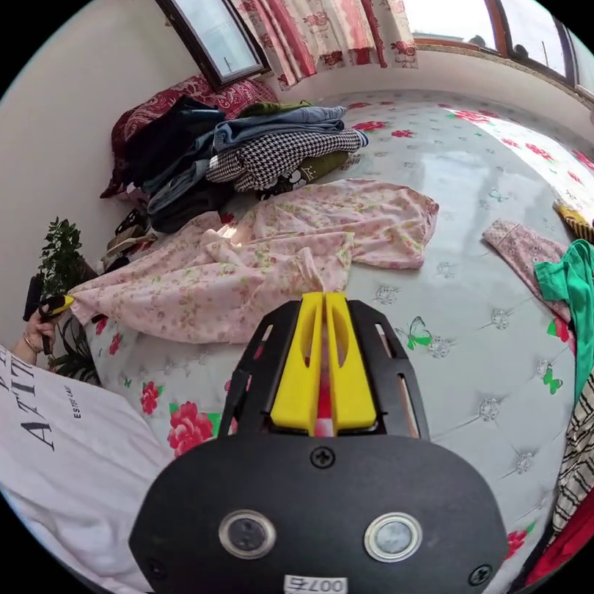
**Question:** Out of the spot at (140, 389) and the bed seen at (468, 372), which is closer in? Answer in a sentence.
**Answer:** Of the spot at (140, 389) and the bed seen at (468, 372), the camera is closer to the bed seen at (468, 372).

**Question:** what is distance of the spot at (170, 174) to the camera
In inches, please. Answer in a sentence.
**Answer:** The distance between the lens and the spot at (170, 174) is 23.3 in.

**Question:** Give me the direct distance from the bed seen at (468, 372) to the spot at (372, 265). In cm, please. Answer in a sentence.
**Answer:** Between the bed seen at (468, 372) and the spot at (372, 265), the distance is 23.6 cm.

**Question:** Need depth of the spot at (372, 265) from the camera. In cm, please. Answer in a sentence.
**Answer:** The distance between the lens and the spot at (372, 265) is 35.0 cm.

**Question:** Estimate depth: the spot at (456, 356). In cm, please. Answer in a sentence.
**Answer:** Measured from the camera, the spot at (456, 356) is 22.7 cm away.

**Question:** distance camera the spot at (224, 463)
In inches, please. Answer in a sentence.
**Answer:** Measured from the camera, the spot at (224, 463) is 1.7 in away.

